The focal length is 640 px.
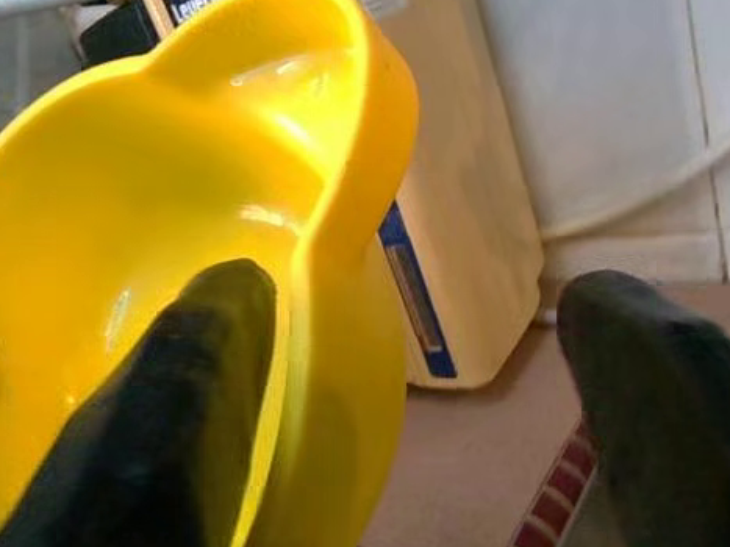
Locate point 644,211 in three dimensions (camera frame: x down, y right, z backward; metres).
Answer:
(-0.040, 0.180, -0.404)

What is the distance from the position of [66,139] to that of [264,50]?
5.1 cm

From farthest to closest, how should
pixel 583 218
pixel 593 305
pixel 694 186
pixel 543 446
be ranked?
pixel 583 218, pixel 694 186, pixel 543 446, pixel 593 305

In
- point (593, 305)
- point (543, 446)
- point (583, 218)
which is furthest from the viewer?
point (583, 218)

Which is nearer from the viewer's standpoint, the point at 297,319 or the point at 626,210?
the point at 297,319

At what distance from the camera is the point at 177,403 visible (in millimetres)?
64

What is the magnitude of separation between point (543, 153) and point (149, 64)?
35.2 cm

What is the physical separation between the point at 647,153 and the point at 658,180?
0.018 m

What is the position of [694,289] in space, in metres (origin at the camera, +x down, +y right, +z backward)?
(0.010, 0.211, -0.403)

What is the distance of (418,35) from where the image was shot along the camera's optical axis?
1.023 feet

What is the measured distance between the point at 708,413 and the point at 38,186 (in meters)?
0.135

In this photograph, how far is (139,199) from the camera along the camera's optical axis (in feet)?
0.476

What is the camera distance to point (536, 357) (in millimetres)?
397

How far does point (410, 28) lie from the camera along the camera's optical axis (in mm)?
306

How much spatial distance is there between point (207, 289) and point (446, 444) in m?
0.290

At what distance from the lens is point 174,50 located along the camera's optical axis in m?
0.113

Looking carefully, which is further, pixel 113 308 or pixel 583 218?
pixel 583 218

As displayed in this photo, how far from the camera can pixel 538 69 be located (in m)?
0.402

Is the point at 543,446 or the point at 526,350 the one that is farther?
the point at 526,350

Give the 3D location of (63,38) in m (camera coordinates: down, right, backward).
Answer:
(-0.159, -0.205, -0.411)

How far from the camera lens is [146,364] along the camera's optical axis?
0.225ft

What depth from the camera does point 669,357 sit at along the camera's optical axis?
0.071m
